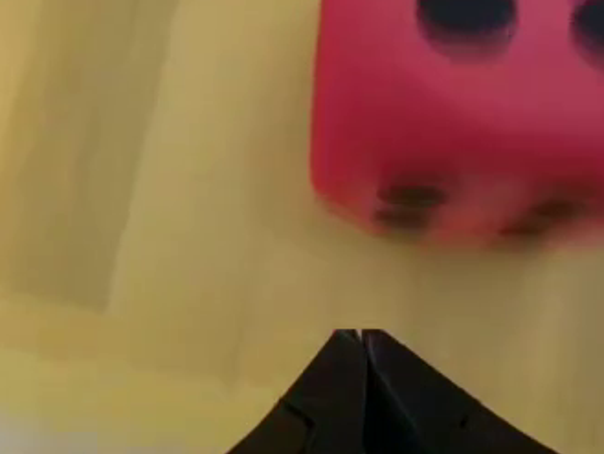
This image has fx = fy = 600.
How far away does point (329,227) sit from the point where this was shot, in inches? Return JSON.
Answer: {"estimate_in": 7}
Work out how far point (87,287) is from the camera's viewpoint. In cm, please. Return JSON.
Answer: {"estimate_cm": 18}
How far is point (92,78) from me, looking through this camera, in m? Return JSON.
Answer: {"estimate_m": 0.19}
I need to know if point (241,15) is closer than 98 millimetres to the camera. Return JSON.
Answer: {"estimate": false}
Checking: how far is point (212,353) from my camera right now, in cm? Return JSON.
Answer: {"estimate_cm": 17}
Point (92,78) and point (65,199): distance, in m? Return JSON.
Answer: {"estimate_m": 0.04}
